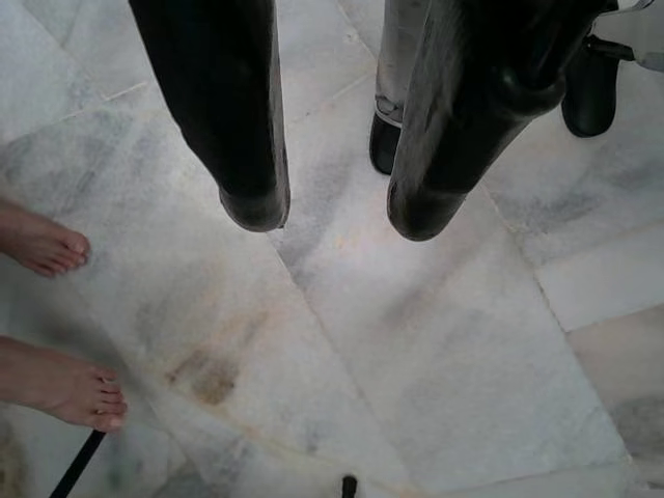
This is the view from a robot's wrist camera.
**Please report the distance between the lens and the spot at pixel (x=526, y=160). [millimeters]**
563 mm

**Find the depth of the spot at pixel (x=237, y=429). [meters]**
0.631 m

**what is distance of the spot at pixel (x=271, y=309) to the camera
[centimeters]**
61.0 cm

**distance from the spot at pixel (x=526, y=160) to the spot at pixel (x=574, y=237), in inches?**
5.0 in

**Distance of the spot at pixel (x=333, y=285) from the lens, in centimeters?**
60.1 cm

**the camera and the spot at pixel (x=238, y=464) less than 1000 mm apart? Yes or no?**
yes

